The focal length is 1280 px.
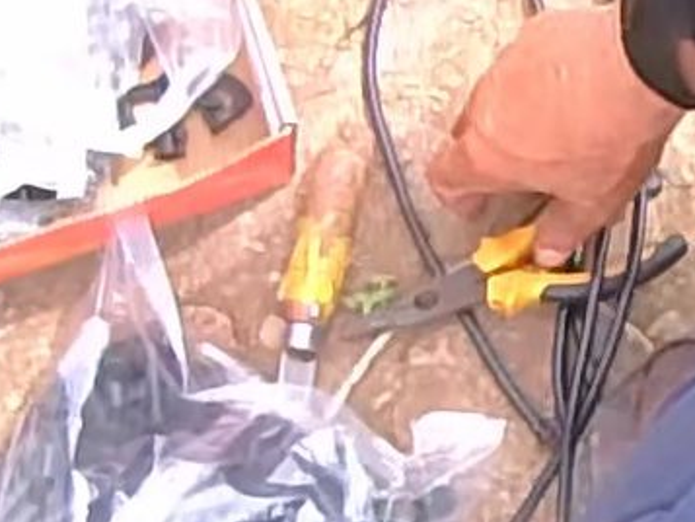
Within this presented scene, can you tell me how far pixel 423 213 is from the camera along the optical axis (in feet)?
2.069

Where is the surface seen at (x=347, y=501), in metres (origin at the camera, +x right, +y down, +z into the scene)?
(0.000, 0.097, 0.515)

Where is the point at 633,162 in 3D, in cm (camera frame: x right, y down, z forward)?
(11.3, -3.9, 50.5)

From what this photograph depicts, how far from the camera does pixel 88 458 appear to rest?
1.686ft

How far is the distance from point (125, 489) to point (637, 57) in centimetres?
25.7

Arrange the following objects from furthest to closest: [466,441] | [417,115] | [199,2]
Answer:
[417,115]
[199,2]
[466,441]

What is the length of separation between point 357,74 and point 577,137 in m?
0.166

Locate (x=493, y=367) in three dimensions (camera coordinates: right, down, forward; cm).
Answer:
(6.8, 4.9, 59.5)

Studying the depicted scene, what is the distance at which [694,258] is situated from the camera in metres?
0.611

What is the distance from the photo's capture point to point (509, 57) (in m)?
0.546

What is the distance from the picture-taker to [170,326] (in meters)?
0.565

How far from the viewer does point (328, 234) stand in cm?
59.8

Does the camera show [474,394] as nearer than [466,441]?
No

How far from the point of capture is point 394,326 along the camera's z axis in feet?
1.971

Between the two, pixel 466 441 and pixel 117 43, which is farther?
pixel 117 43

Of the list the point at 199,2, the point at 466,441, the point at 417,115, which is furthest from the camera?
the point at 417,115

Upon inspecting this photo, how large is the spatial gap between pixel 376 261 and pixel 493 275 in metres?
0.061

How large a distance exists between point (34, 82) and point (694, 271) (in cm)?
32.2

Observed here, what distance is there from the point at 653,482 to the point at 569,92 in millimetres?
254

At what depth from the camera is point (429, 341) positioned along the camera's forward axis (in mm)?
604

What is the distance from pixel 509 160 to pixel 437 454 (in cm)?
12.6

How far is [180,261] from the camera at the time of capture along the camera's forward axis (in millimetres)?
612
